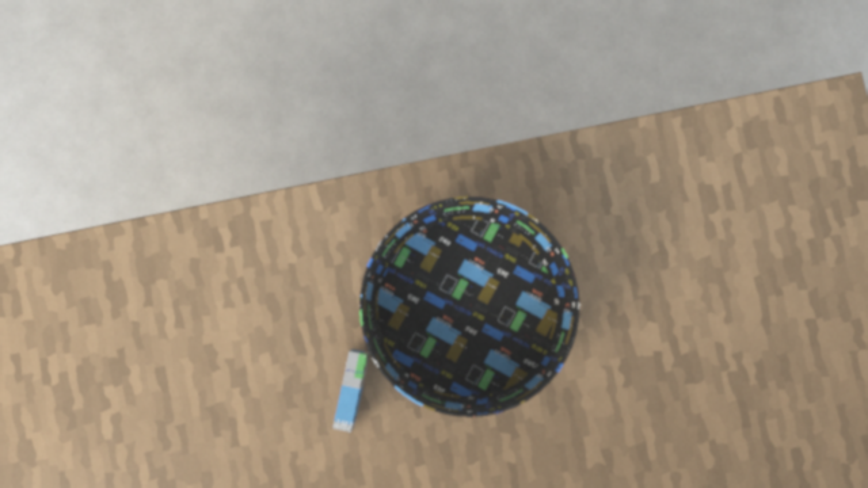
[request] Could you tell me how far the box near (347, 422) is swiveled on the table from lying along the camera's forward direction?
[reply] Roughly 14 degrees
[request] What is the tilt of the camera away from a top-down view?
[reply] Roughly 4 degrees
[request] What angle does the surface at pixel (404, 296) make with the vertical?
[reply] Roughly 90 degrees
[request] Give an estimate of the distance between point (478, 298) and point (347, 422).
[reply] Roughly 20 cm
